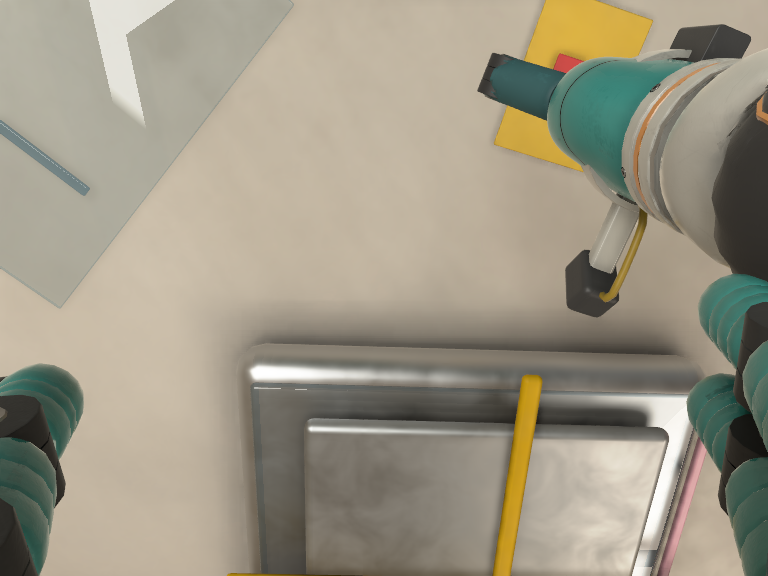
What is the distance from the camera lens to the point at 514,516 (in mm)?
558

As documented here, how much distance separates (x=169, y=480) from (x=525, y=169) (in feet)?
1.645

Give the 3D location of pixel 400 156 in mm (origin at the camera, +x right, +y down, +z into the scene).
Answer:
(15, -116, 514)

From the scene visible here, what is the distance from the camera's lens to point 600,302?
25.9 centimetres

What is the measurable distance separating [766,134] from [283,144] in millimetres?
428

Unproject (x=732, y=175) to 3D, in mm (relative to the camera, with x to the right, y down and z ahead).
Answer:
(82, -26, 137)

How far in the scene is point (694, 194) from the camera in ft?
0.564

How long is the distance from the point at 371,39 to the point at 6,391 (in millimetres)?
432

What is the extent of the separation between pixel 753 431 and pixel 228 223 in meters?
0.486

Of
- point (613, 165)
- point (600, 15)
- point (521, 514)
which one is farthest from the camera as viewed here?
point (521, 514)

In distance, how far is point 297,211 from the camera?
0.532m

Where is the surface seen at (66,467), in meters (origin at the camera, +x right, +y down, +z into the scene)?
(-0.348, 0.197, 0.640)

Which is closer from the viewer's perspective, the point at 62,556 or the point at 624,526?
the point at 624,526

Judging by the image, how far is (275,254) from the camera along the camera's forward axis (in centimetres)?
54.8

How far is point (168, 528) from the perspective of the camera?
67.5 centimetres

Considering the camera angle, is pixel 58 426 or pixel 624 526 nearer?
pixel 58 426

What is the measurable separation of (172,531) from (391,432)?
328 mm

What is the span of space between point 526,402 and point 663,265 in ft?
0.634

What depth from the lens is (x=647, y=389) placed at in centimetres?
54.8

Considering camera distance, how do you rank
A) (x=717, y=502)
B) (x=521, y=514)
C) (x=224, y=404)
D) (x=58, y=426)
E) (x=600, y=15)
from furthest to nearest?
(x=717, y=502)
(x=224, y=404)
(x=521, y=514)
(x=600, y=15)
(x=58, y=426)

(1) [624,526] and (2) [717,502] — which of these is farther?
(2) [717,502]

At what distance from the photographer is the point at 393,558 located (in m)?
0.588

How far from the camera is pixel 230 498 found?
659 mm
